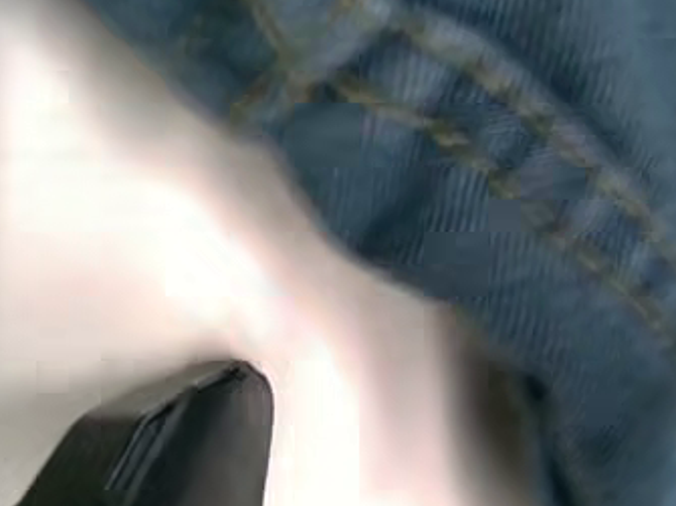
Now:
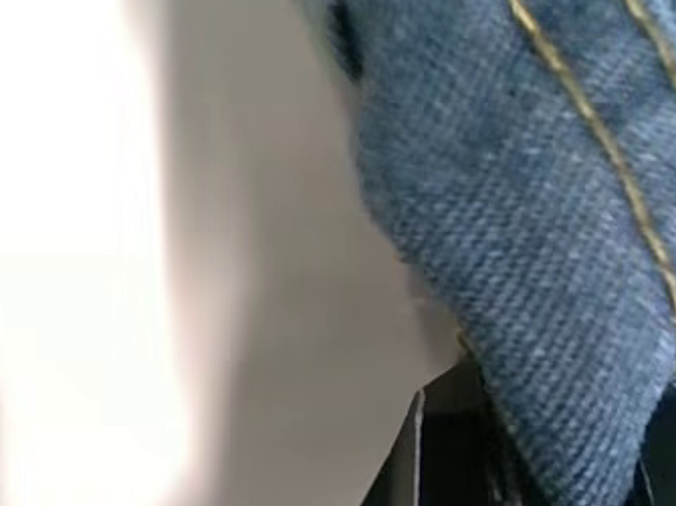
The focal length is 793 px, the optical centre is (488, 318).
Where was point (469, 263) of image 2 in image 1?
moved
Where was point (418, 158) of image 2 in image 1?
moved
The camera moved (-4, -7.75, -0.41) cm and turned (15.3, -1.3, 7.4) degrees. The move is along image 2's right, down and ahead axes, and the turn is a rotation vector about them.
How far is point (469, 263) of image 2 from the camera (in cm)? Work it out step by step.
Match in image 1: it moved, so can't triangulate
Depth by eye ≈ 6.2 cm
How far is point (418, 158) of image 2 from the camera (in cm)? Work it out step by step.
Match in image 1: it moved, so can't triangulate
Depth by eye ≈ 6.3 cm
